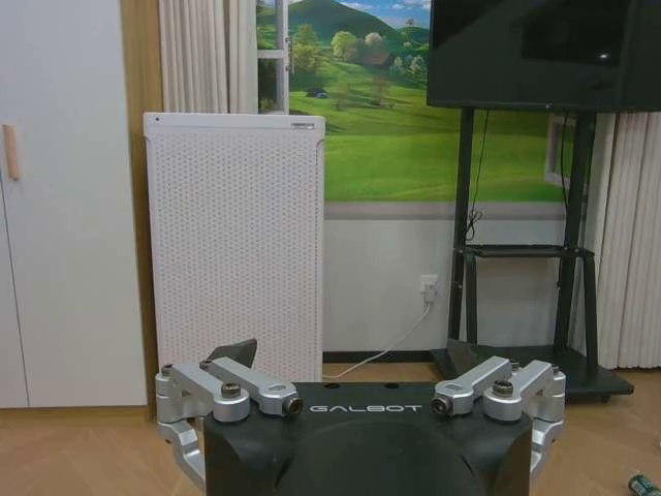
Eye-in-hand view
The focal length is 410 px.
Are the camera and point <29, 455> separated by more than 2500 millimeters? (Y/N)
N
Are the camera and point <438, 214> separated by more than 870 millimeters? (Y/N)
Y
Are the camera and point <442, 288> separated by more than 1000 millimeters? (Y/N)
Y
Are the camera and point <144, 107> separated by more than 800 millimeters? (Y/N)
Y
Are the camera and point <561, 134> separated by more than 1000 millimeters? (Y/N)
Y
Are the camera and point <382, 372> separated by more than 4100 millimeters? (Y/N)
N
